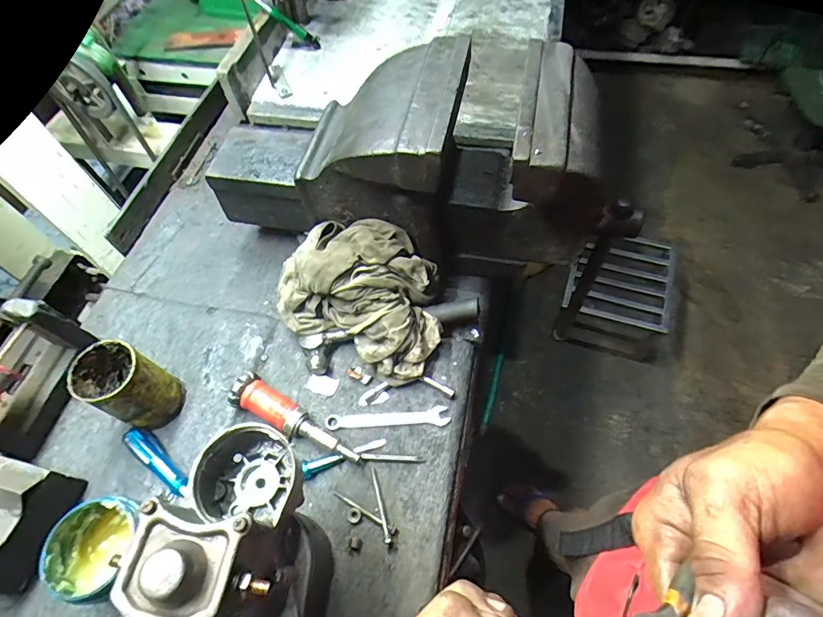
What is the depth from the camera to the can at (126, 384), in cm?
54.0
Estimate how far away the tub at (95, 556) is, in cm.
45.6
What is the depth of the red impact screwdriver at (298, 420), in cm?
54.8
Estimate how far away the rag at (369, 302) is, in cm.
57.9
